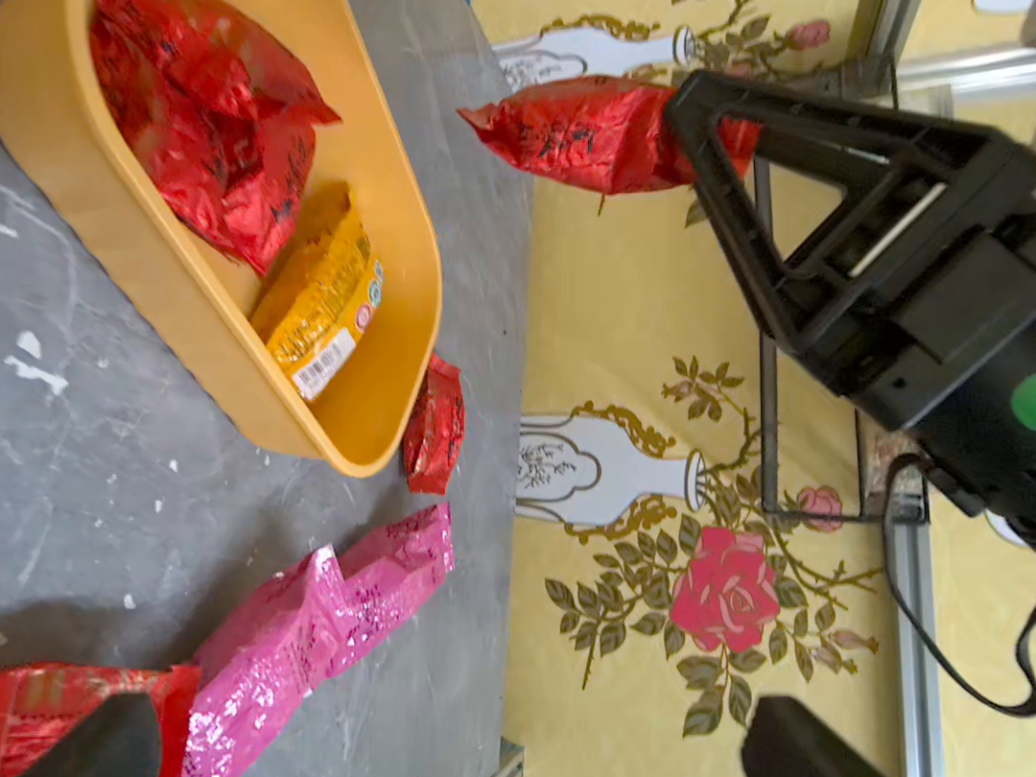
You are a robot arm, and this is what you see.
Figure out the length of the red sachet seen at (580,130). My estimate is 5.7cm.
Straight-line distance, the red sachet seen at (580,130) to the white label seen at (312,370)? roughly 19.6cm
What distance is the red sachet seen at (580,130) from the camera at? About 20.3cm.
